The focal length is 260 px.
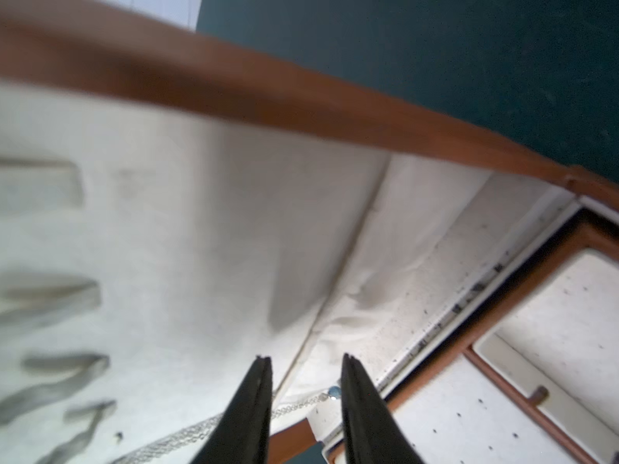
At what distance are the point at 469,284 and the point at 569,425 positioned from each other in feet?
0.207

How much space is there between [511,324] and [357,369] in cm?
7.4

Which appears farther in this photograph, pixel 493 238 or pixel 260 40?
pixel 260 40

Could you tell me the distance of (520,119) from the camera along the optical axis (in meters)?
0.140

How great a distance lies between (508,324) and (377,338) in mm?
58

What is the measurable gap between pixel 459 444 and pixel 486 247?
102 millimetres

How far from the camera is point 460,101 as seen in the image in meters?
0.156

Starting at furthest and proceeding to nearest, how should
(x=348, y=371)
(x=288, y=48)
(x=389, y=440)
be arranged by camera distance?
(x=288, y=48) > (x=348, y=371) > (x=389, y=440)

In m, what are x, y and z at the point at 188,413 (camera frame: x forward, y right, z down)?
(0.098, -0.046, 0.064)

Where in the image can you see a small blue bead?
(333,391)

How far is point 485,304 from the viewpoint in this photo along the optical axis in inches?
4.39

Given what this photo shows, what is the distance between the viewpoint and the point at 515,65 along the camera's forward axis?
0.137m

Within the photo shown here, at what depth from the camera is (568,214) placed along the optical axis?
0.296 feet

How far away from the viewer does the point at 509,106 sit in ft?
0.466

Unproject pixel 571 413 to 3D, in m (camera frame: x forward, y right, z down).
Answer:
(0.107, 0.101, 0.066)

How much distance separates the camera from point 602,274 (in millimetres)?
93

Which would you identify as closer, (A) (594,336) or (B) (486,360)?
(A) (594,336)

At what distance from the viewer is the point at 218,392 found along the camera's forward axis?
0.321 ft
